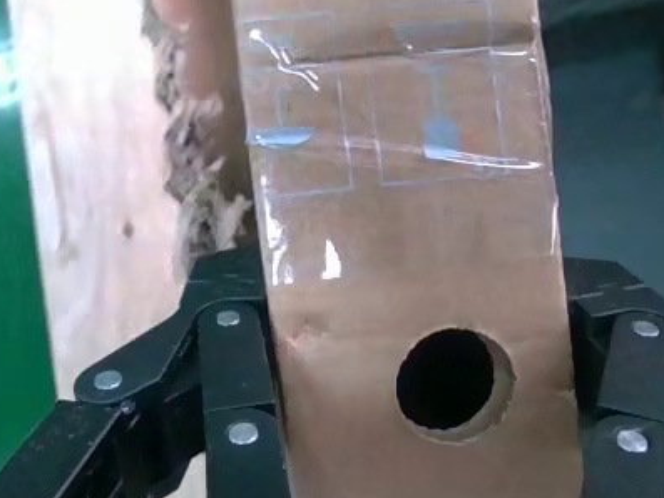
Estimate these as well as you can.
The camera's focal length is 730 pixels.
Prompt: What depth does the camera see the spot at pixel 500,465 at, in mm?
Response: 129

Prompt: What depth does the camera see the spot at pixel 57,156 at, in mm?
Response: 461

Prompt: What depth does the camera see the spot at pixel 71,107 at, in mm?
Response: 459

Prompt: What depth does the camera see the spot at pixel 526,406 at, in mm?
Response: 129

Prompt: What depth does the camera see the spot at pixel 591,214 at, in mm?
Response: 391

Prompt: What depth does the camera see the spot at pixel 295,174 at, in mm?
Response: 125

